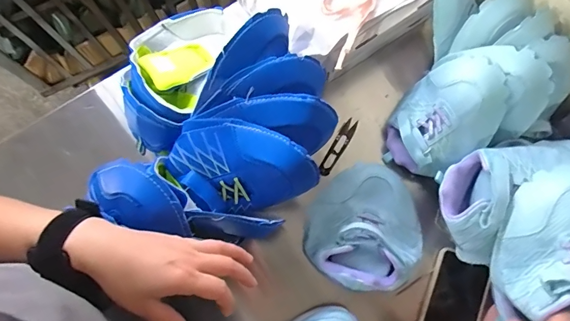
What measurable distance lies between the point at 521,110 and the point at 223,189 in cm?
41.1

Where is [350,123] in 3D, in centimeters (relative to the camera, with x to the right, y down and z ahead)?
(10.7, -6.0, 61.8)

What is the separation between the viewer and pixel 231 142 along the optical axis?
0.47 m

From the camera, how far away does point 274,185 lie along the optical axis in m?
0.48

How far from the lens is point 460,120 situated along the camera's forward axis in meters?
0.51

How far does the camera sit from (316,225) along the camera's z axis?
1.850ft

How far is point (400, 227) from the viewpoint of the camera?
563mm

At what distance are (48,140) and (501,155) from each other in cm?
68.4

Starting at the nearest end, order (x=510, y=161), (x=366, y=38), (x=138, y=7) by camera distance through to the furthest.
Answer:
(x=510, y=161) < (x=366, y=38) < (x=138, y=7)

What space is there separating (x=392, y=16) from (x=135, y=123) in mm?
407

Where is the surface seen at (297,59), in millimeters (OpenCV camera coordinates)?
(15, -124, 471)

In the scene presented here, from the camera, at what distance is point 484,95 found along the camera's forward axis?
487mm

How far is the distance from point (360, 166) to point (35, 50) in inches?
41.50

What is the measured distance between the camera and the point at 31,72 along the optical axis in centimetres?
120.0

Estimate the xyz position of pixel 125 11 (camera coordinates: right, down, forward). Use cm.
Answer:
(-48.9, -45.8, 117.6)

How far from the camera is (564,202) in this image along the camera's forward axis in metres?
0.45

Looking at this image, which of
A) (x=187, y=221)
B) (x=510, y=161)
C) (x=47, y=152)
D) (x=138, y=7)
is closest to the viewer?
(x=187, y=221)

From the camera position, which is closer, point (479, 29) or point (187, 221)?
point (187, 221)

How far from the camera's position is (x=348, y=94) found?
0.64 metres

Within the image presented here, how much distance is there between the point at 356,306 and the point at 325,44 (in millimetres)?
420

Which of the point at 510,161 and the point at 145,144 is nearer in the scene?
the point at 510,161

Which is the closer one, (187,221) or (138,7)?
(187,221)

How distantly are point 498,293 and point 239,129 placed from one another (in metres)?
0.40
